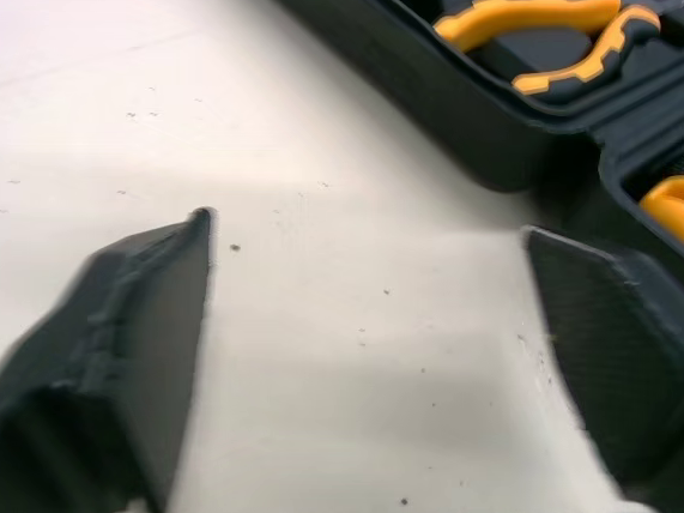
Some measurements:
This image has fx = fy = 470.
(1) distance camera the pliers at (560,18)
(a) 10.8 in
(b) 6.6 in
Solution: (b)
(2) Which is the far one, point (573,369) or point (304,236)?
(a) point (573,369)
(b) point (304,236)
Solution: (b)
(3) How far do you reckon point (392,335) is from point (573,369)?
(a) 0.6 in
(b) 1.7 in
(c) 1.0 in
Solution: (b)
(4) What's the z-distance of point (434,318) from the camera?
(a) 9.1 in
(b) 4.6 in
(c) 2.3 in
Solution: (b)
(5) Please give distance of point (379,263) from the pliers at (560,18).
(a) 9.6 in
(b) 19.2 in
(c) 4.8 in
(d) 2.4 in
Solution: (c)
